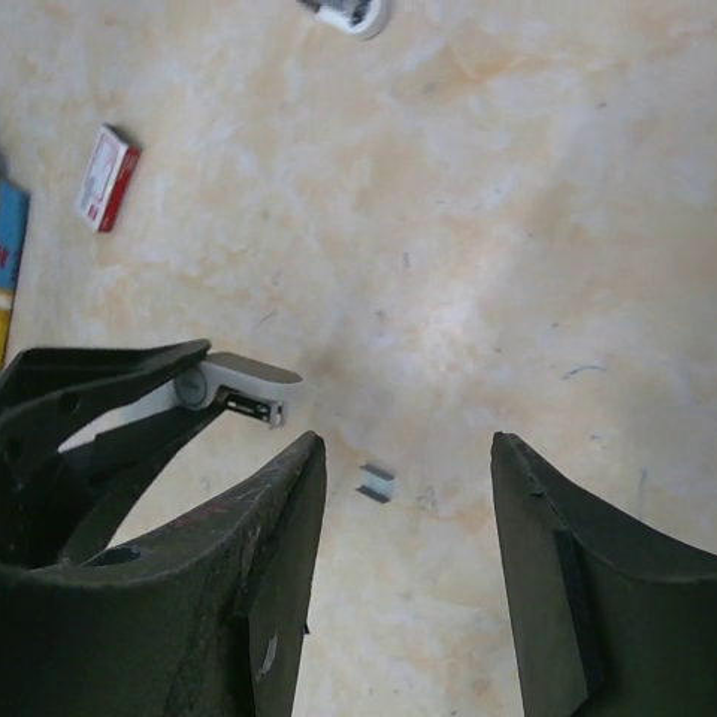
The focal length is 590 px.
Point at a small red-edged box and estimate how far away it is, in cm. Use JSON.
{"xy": [114, 163], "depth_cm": 40.8}
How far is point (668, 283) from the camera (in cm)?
22.4
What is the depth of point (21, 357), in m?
0.251
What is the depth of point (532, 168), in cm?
25.3
